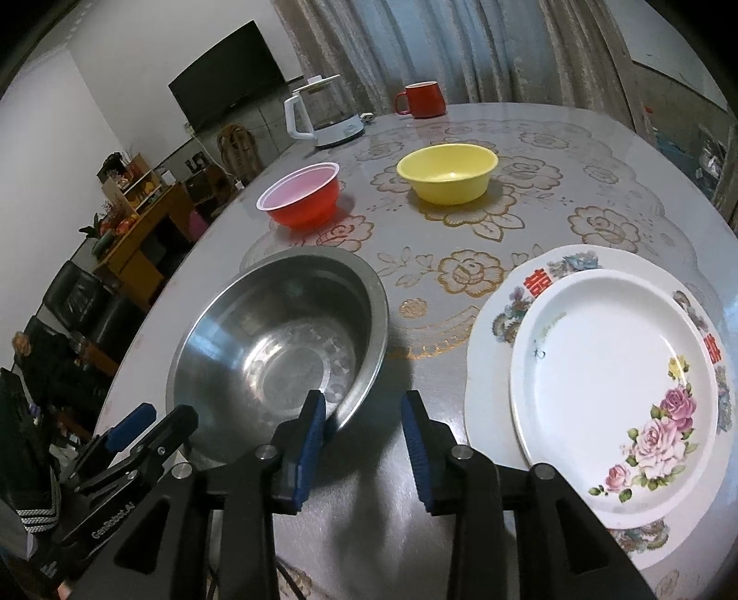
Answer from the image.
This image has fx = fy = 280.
| spatial distance the spot at pixel column 504, row 500 to the spot at pixel column 492, row 117 (cm) | 68.2 |
| camera-to-spot at pixel column 504, row 500 distance (cm) | 6.1 |
| the spot at pixel column 492, row 117 rearward offset from the spot at pixel column 420, row 331 (cm) | 25.3 |
| nearer of the spot at pixel column 411, row 237 and the spot at pixel column 566, row 466 | spot at pixel column 566, row 466 |
| 3D dist the spot at pixel column 460, row 492 to the spot at pixel column 420, row 331 (cm) | 14.5 |
| lens-to-spot at pixel column 460, row 492 distance (cm) | 6.3 |
| the spot at pixel column 199, row 339 distance from lens (cm) | 21.0 |
